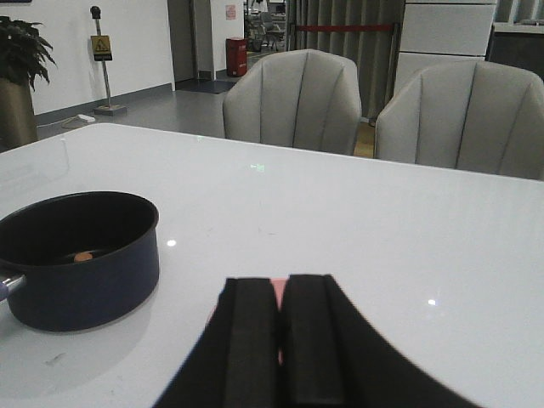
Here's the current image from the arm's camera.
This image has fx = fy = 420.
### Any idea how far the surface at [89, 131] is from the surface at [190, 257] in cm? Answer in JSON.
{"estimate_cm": 69.2}

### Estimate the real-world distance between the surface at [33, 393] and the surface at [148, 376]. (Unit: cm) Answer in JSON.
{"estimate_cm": 9.6}

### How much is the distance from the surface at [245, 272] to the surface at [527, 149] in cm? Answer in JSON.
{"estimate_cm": 95.4}

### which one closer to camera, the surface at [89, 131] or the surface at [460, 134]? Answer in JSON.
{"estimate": "surface at [89, 131]"}

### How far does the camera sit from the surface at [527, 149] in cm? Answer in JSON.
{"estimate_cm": 112.1}

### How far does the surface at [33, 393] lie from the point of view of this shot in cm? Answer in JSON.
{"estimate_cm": 36.3}

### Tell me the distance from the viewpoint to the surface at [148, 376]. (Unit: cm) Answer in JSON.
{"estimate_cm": 38.2}

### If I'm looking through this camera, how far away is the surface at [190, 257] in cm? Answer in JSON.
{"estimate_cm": 55.7}

